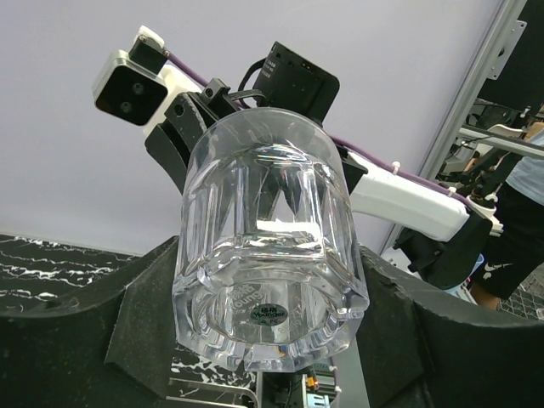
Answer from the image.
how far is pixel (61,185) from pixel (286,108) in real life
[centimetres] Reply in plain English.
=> The real-world distance between pixel (286,108) and pixel (61,185) is approximately 66.8 cm.
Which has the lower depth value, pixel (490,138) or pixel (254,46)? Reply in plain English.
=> Between pixel (490,138) and pixel (254,46), the one closer to the camera is pixel (254,46).
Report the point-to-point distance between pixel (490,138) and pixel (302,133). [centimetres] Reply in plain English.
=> From pixel (490,138) to pixel (302,133) it is 90.3 cm.
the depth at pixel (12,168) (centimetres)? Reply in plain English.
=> The distance between the camera and pixel (12,168) comes out to 72.2 cm.
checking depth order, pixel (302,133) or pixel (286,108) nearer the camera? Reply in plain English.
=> Between pixel (302,133) and pixel (286,108), the lens is nearest to pixel (302,133).
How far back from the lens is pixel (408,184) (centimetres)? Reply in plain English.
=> The range from the camera to pixel (408,184) is 39.1 cm.
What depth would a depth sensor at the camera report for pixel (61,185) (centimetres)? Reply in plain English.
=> Pixel (61,185) lies at roughly 74.3 cm from the camera.
